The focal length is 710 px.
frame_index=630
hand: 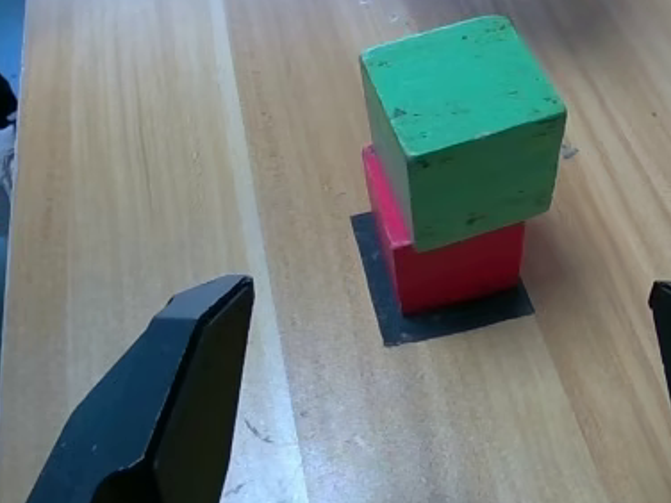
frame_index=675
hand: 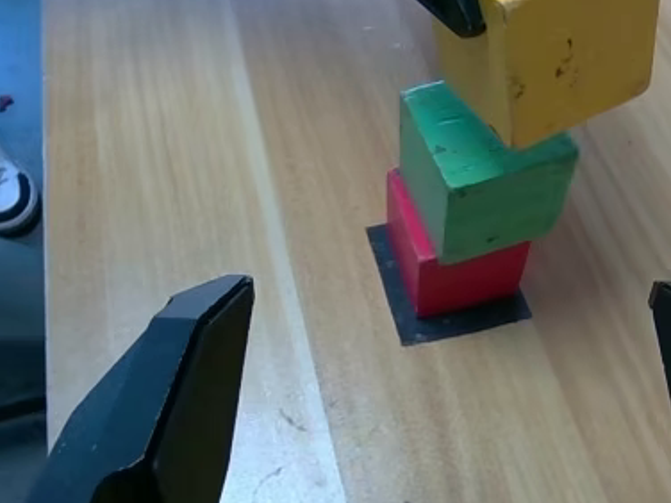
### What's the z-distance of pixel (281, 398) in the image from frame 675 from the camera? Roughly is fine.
0.24 metres

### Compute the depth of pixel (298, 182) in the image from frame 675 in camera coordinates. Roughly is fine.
0.30 metres

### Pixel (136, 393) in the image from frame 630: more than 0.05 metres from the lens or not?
yep

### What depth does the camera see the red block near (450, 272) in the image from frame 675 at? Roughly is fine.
0.23 metres

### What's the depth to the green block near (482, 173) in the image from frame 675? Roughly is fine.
0.19 metres

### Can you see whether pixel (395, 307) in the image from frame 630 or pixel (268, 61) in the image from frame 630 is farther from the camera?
pixel (268, 61) in the image from frame 630

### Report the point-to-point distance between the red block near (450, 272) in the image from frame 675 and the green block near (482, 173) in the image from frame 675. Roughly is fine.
0.05 metres

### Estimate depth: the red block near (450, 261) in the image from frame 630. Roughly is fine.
0.21 metres

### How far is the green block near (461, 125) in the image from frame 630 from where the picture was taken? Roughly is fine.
0.16 metres

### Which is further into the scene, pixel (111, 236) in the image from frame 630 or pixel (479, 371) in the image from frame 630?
pixel (111, 236) in the image from frame 630

